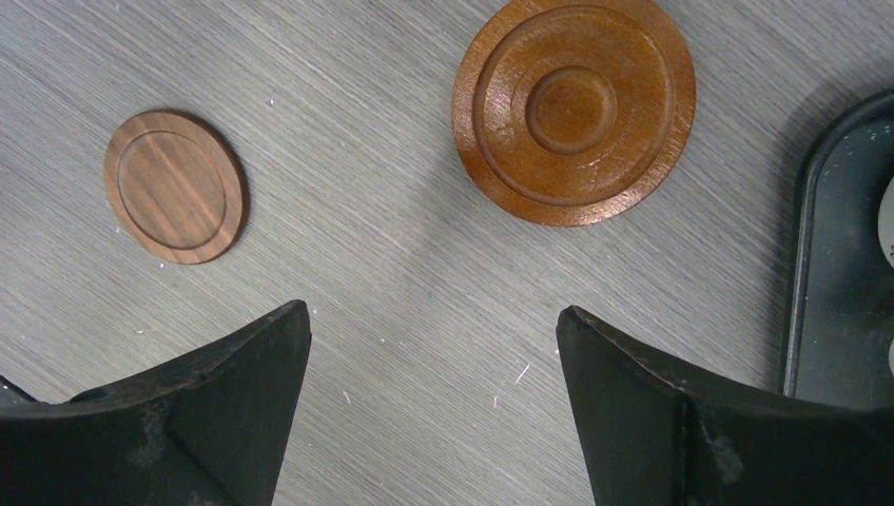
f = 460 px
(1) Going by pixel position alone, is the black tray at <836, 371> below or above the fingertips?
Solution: The black tray at <836, 371> appears below the fingertips in the frame.
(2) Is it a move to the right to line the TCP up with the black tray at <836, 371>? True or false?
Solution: True
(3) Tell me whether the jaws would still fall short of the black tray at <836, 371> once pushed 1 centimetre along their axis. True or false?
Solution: True
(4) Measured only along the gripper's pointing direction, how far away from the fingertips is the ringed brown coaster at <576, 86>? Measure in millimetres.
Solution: 114 millimetres from the fingertips.
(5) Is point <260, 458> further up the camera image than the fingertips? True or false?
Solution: False.
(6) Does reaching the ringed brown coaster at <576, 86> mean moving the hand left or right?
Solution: Looks like right.
